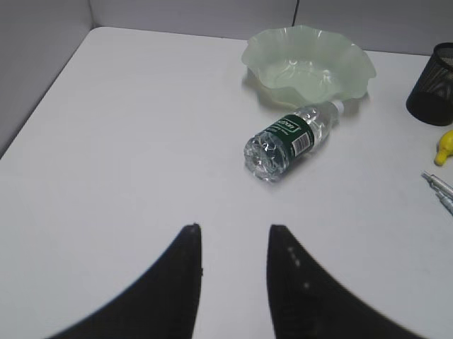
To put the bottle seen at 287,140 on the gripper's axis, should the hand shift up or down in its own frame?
Down.
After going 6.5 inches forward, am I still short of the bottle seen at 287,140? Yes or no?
Yes.
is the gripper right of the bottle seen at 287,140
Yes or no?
No.
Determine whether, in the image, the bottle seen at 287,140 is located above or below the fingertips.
Above.
